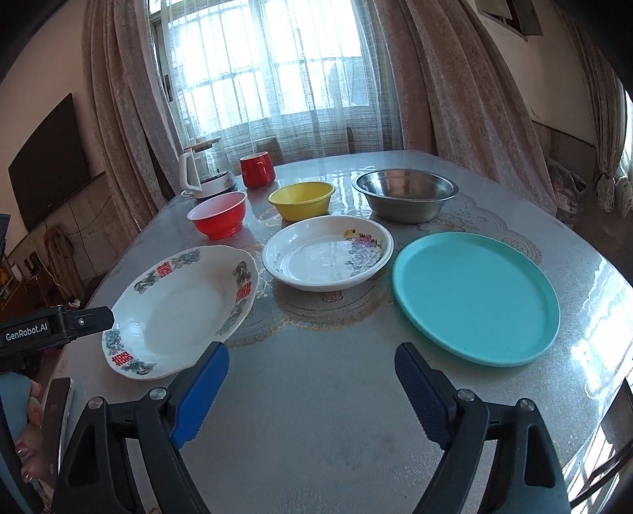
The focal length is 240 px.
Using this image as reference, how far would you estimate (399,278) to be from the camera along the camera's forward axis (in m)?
0.251

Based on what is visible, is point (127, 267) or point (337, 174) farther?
point (337, 174)

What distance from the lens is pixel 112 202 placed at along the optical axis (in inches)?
40.28

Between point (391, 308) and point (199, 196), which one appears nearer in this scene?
point (391, 308)

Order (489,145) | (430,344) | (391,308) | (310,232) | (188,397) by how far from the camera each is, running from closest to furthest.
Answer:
(188,397), (430,344), (391,308), (310,232), (489,145)

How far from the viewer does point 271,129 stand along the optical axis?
1036 millimetres

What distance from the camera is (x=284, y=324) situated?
0.755 feet

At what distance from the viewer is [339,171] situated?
2.183 ft

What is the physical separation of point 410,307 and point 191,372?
19.7 cm

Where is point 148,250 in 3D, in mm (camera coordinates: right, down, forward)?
(-366, -22, 441)

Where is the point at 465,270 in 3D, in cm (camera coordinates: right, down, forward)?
(18.0, 1.3, 25.4)

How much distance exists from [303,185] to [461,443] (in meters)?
0.472

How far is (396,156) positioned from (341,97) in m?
0.479

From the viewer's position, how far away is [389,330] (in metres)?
0.206

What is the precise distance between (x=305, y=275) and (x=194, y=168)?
1.679 feet

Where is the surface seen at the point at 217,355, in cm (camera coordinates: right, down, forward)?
(-4.3, 4.2, 9.2)

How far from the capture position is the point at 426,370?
0.077m

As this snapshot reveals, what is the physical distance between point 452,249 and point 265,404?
28.4cm

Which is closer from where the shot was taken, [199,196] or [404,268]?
[404,268]

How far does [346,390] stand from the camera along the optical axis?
0.540 feet

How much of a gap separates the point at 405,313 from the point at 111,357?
291 mm

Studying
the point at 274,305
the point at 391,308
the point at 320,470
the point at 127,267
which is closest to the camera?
the point at 320,470

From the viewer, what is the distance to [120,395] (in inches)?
6.36
